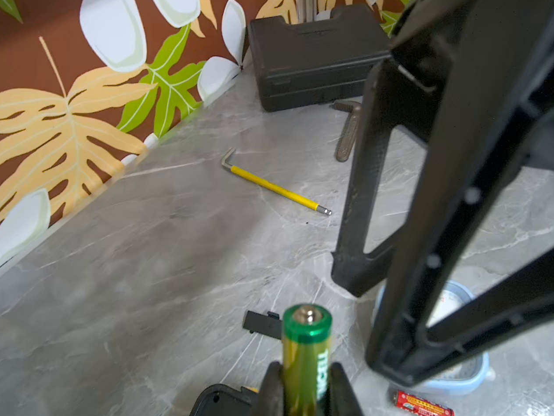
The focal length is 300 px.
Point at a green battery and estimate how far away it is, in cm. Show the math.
Pixel: (306, 322)
Opposite edges: (284, 391), (326, 393)
Size in pixels = sqrt((326 - 284)^2 + (393 - 391)^2) = 42 px
Physical size: about 1.1 cm
Distance = focal length * physical size / size in pixels = 300 * 1.1 / 42 = 7.9 cm
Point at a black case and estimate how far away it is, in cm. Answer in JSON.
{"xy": [315, 60], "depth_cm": 46.8}
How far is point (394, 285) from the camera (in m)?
0.066
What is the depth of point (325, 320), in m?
0.076
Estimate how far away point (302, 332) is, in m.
0.073
